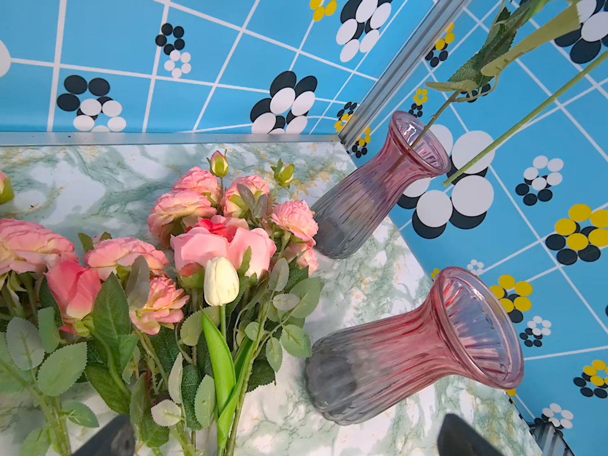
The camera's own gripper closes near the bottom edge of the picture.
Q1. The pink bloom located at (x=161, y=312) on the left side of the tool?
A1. Yes

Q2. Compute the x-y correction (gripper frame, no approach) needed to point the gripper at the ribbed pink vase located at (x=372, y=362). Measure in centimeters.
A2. Right: 9.2 cm and down: 14.3 cm

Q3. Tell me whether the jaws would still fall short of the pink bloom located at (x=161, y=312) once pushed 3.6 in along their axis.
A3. Yes

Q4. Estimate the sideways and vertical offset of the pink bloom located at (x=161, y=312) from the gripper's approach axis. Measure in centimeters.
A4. Left: 11.5 cm and down: 9.5 cm

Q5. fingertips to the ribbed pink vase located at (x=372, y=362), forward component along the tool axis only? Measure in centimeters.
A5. ~17.0 cm

